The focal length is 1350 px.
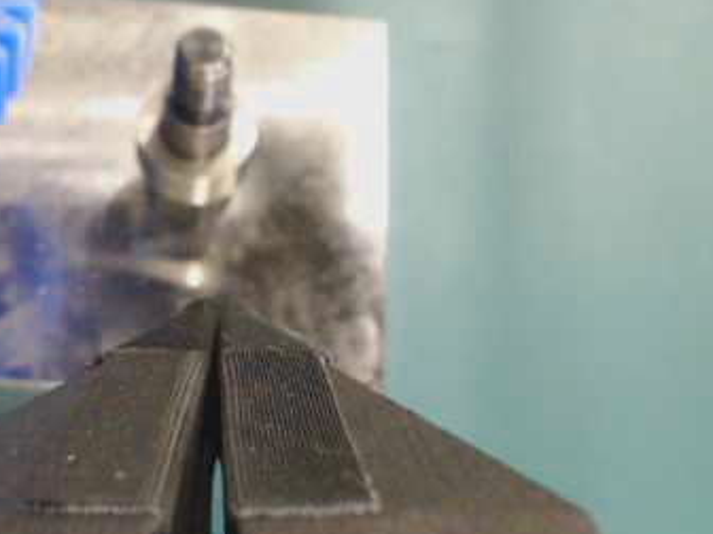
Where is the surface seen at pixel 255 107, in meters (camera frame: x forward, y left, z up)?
(0.310, 0.023, 0.037)

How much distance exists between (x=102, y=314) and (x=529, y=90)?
5.10 inches

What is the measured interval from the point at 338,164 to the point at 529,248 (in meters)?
0.053

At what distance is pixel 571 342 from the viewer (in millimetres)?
319

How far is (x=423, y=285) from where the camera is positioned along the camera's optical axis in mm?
319

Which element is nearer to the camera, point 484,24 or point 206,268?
point 206,268

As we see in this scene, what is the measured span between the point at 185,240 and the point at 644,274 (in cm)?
11.2

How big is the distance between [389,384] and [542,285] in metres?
0.046

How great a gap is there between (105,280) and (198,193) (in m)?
0.029

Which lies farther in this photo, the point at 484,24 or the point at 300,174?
the point at 484,24

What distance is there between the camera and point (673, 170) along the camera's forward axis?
0.344 meters

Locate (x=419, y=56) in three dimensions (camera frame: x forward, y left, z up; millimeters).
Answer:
(346, -16, 54)

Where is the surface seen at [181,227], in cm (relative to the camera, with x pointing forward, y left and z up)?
(29.3, 3.8, 0.9)

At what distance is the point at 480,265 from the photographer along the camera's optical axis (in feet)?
1.060

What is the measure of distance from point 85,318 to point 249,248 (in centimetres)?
3.9

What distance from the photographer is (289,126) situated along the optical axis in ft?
1.015

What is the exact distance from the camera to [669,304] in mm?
327

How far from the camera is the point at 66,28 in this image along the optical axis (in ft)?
1.018

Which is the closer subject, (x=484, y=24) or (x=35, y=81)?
(x=35, y=81)

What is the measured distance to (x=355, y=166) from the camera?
0.308 metres

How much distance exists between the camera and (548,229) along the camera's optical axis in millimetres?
331
